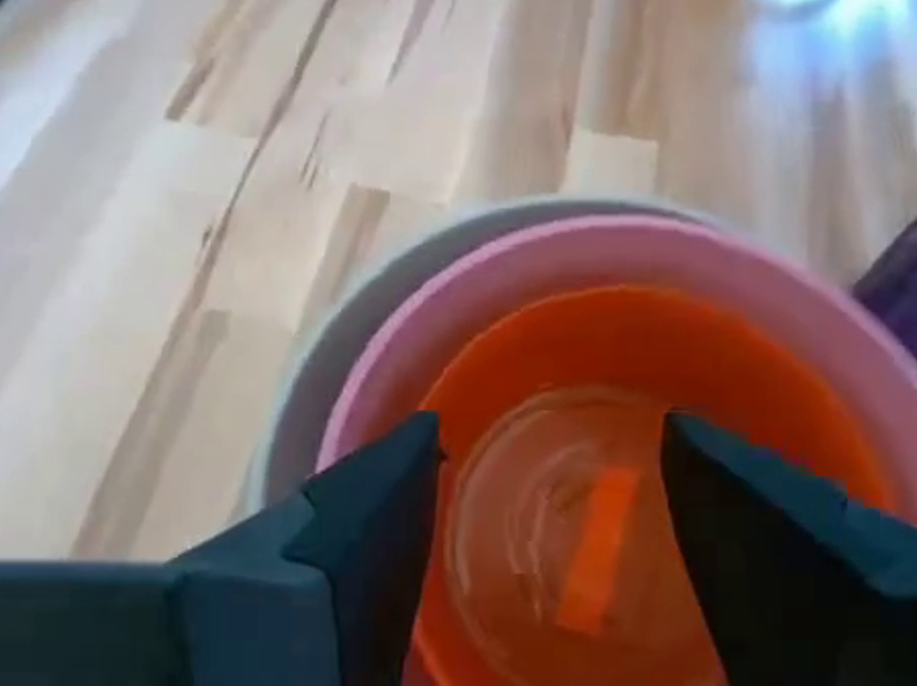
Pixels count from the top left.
Query: left or right: which way does the orange-red bowl near (650, 393) go to reach the pink bowl near (509, 280)?
Result: left
Query: Direction in the image for moving the pink bowl near (509, 280) to the orange-red bowl near (650, 393)? Answer up or down.
Result: down
Query: After a forward step of 0.03 m, would the gripper's fingertips sit short of the pink bowl near (509, 280)?
Result: yes
